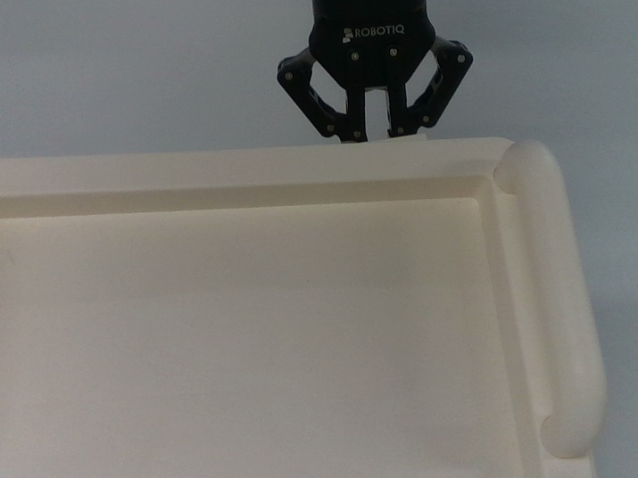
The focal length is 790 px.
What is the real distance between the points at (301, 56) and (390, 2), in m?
0.076
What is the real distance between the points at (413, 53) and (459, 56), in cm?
3.0
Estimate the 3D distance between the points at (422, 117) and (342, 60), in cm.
6.8
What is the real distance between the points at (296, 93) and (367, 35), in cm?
6.1
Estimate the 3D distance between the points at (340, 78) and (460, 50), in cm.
8.2
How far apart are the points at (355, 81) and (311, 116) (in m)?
0.039
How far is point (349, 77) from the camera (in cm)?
52.5
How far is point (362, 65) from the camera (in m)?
0.520
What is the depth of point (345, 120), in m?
0.549
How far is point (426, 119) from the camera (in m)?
0.542
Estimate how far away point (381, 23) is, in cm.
51.8
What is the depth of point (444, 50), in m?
0.532
